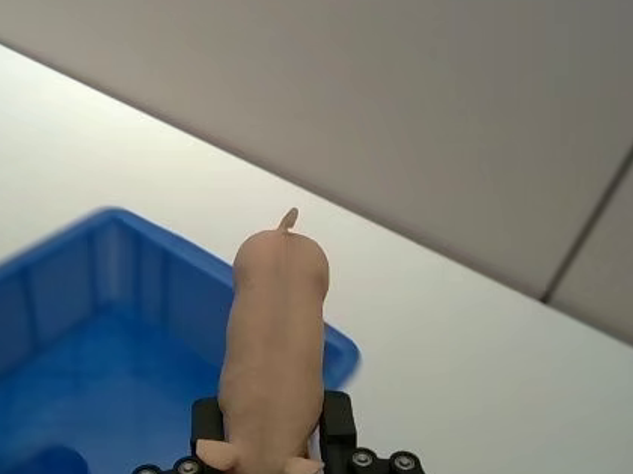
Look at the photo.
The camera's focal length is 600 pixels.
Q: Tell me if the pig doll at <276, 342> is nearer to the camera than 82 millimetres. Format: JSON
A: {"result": false}
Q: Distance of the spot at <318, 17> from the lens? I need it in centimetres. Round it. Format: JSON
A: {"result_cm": 48}
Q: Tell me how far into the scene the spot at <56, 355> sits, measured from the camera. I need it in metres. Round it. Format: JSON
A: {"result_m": 0.33}
